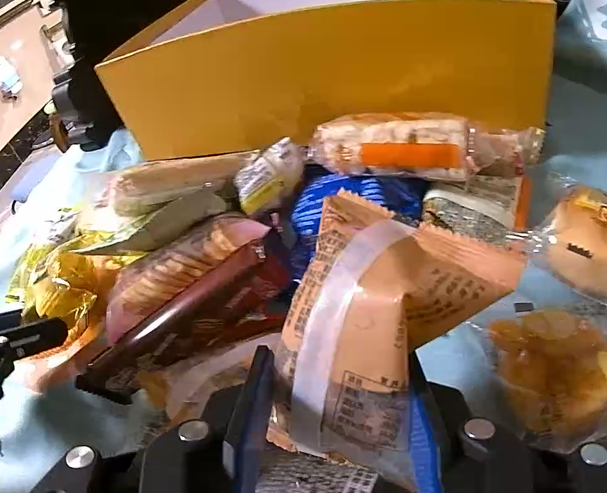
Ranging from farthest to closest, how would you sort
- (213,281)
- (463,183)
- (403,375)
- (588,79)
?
(588,79)
(463,183)
(213,281)
(403,375)

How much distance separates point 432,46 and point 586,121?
0.168 m

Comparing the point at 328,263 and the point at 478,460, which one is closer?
the point at 478,460

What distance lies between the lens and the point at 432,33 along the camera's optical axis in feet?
0.615

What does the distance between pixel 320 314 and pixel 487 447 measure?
52 mm

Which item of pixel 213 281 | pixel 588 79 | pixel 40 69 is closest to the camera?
pixel 213 281

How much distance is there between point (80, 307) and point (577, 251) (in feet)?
0.876

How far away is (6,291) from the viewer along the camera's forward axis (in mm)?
304

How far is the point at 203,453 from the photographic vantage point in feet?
0.237

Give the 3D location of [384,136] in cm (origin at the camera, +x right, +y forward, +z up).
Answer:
(4.0, 19.0, 5.6)

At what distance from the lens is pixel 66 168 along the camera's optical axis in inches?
17.51

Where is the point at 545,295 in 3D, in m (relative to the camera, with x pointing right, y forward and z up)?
(0.125, 0.174, -0.025)

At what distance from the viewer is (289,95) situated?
24.6cm

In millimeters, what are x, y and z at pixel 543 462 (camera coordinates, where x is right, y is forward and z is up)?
(51, 64, -47)

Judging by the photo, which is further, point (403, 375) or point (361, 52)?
point (361, 52)

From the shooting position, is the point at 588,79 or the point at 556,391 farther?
the point at 588,79

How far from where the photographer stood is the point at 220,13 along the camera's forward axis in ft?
1.379

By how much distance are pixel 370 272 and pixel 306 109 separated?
0.184m

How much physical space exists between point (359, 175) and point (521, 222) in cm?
9.6

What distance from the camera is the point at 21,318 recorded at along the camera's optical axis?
205 millimetres

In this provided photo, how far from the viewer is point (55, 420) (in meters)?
0.197

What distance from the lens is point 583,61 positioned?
10.61 inches

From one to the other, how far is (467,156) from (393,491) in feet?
0.495
